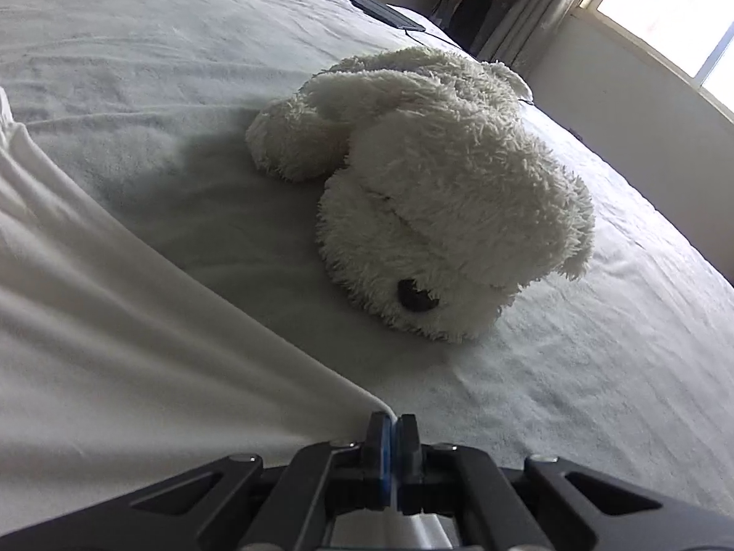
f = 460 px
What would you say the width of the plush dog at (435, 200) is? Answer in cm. 12.1cm
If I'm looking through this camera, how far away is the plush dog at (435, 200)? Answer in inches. 7.6in
